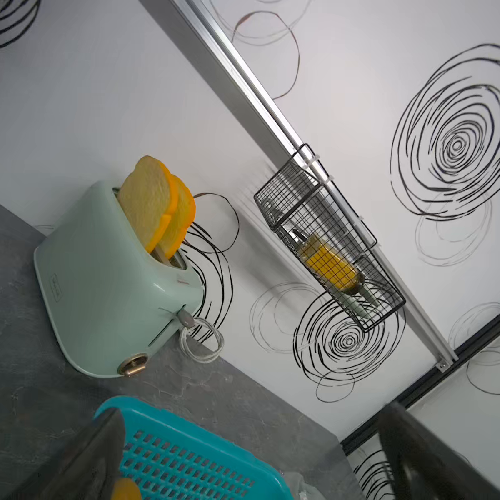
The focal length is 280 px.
fingertip advance needed to reach the teal basket near (180, 462) ... 10.8 cm.
Wrist camera up/down from the gripper axis toward the teal basket near (180, 462) ... Down.
sideways offset of the teal basket near (180, 462) from fingertips ... Left by 7.2 cm.
